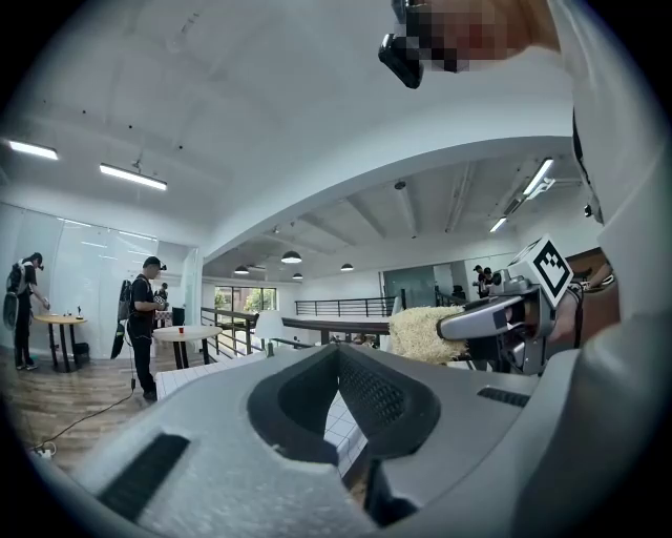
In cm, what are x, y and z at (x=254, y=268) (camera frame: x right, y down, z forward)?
(-323.5, 4.4, 580.4)

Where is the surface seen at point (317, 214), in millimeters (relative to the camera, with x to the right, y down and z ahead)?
(-570, -1517, 4438)

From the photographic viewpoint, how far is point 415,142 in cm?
100.4

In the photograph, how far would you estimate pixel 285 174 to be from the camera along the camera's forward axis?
70.94 inches

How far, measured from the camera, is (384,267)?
6.206 m

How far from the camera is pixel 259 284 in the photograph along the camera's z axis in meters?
6.250

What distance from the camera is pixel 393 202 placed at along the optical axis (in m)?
3.947

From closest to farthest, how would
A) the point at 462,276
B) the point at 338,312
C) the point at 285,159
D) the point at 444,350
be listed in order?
the point at 444,350, the point at 285,159, the point at 462,276, the point at 338,312

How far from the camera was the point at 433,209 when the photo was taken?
13.473 feet

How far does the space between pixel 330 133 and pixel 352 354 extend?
214.2 centimetres

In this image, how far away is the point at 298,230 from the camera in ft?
15.954

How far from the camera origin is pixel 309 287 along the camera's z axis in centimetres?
752.2

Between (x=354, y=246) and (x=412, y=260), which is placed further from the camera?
(x=354, y=246)

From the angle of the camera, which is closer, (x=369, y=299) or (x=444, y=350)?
(x=444, y=350)

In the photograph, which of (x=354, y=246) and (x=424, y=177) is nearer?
(x=424, y=177)

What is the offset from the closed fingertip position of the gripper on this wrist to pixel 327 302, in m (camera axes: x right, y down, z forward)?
(-0.480, 1.540, 7.047)

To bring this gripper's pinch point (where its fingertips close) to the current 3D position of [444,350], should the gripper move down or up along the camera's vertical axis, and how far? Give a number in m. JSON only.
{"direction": "down", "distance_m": 0.039}

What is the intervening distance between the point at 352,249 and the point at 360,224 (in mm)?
1918

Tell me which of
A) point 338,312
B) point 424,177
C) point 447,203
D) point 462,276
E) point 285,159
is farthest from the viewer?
point 338,312

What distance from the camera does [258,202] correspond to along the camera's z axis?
2.006m

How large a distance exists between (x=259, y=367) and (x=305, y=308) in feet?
25.860

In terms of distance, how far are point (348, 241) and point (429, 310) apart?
5.933m

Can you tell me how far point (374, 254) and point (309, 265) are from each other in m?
3.021

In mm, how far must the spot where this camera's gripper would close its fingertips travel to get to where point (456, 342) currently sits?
134

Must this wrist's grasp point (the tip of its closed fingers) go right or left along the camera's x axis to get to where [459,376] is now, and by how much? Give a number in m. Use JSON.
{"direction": "right", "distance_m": 0.043}

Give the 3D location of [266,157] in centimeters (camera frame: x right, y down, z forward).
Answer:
(-116.2, -180.3, 216.3)

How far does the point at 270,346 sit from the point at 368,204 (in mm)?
4041
